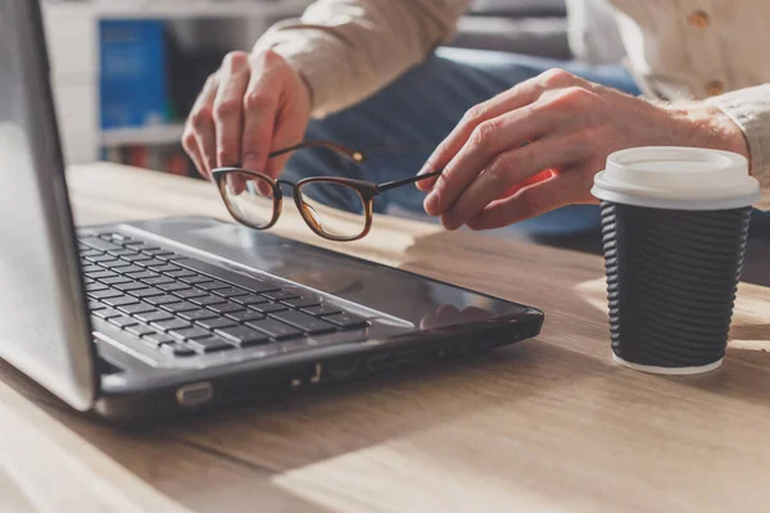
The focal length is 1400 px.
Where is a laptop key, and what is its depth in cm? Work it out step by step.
Location: (227, 276)
Edges: (177, 260), (277, 289)
Apparent size = √((277 - 177)² + (289 - 260)²) = 104 px
Real size ≈ 6.3 cm
Depth = focal length × real size / apparent size = 1400 × 6.3 / 104 = 84.8 cm
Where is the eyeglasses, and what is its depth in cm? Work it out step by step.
Location: (307, 198)
Edges: (220, 193), (438, 175)
Apparent size = √((438 - 220)² + (193 - 175)²) = 219 px
Real size ≈ 16.6 cm
Depth = focal length × real size / apparent size = 1400 × 16.6 / 219 = 106.1 cm
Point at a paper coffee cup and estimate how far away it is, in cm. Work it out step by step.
Location: (674, 254)
Edges: (666, 372), (679, 149)
Apparent size = √((679 - 666)² + (372 - 149)²) = 223 px
Real size ≈ 12.1 cm
Depth = focal length × real size / apparent size = 1400 × 12.1 / 223 = 76.0 cm
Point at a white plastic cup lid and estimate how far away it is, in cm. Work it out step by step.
Location: (676, 178)
Edges: (596, 176), (759, 184)
Apparent size = √((759 - 596)² + (184 - 176)²) = 163 px
Real size ≈ 8.7 cm
Depth = focal length × real size / apparent size = 1400 × 8.7 / 163 = 74.7 cm
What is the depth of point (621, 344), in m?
0.79
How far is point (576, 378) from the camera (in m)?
0.77
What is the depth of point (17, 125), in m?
0.62
